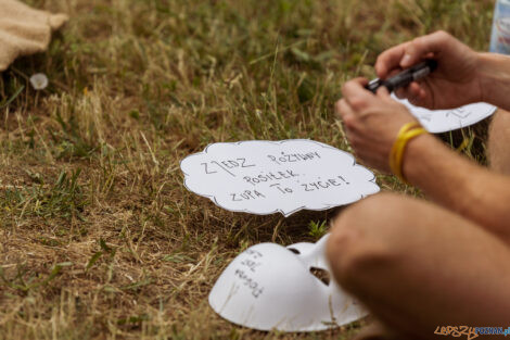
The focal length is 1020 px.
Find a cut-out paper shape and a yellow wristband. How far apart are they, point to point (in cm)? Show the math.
Cut-out paper shape: at (276, 176), depth ~ 147.6 cm
Yellow wristband: at (402, 147), depth ~ 117.6 cm
Offset across the image ~ 14.3 cm
Depth offset = 147.6 - 117.6 = 30.0 cm
Total distance = sqrt(offset across the image**2 + depth offset**2) = sqrt(14.3**2 + 30.0**2) = 33.2 cm
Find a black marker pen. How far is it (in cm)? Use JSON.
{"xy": [404, 77], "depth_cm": 131.2}
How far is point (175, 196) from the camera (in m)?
1.526
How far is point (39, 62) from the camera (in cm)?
185.9
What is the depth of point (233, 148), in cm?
152.3
